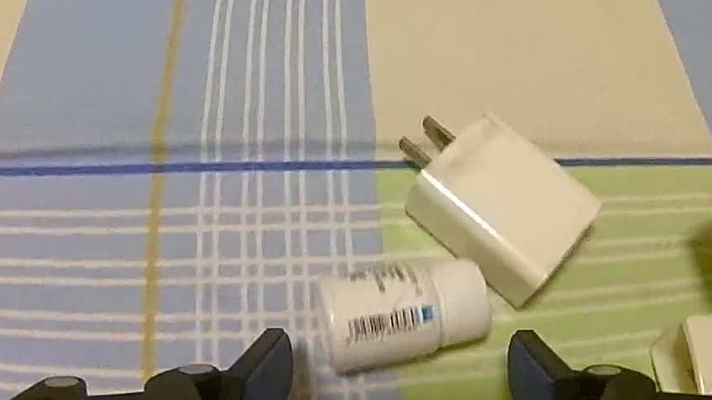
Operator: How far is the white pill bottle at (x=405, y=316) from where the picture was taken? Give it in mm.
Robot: 165 mm
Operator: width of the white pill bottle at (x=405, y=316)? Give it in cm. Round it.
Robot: 3 cm
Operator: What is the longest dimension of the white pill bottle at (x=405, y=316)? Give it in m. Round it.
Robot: 0.05 m
